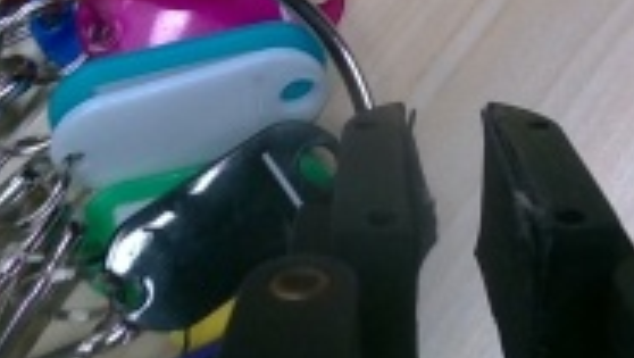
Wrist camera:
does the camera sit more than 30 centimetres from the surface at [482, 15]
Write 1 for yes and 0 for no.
0
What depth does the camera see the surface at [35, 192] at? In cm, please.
12.9 centimetres
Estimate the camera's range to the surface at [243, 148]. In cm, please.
13.3 centimetres
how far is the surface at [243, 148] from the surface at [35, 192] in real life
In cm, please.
3.5 centimetres
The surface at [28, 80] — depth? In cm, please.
12.9 centimetres
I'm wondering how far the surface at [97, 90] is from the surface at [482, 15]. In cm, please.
7.9 centimetres
